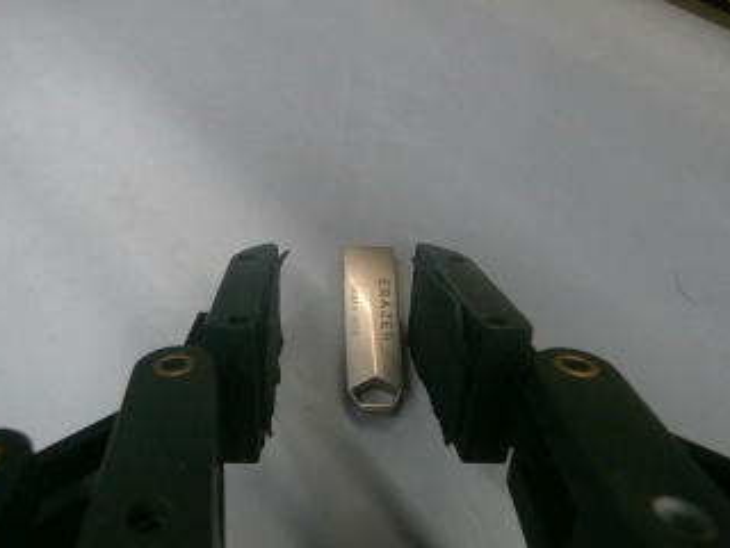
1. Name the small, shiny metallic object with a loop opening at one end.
A USB flash drive
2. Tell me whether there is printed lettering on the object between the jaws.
Yes, there is lettering printed on it.
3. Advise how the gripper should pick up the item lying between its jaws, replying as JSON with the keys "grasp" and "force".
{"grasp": "close both jaws evenly on its long sides", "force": "gentle but firm"}
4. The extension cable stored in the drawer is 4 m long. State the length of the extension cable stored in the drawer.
The extension cable in the drawer is 4 m long.
